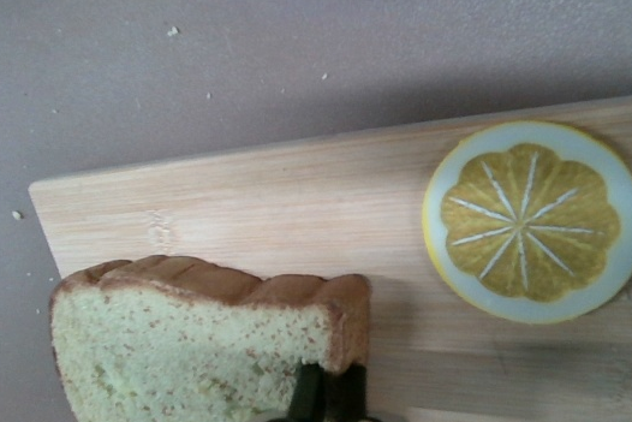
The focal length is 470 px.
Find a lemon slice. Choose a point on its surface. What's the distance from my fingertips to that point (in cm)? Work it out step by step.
Where the fingertips would meet: pixel (333, 390), depth ≈ 16.4 cm
Lemon slice: pixel (536, 224), depth ≈ 12.7 cm
Ahead = object depth - fingertip depth = 12.7 - 16.4 = -3.7 cm
Right of the fingertips ≈ 5.8 cm
Down from the fingertips ≈ -5.9 cm
Straight-line distance = √(ahead² + right² + down²) = √((-3.7)² + 5.8² + (-5.9)²) = 9.1 cm
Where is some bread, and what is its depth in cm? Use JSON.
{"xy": [171, 345], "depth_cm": 16.6}
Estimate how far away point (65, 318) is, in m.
0.18
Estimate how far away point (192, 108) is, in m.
0.17
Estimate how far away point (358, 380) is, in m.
0.14
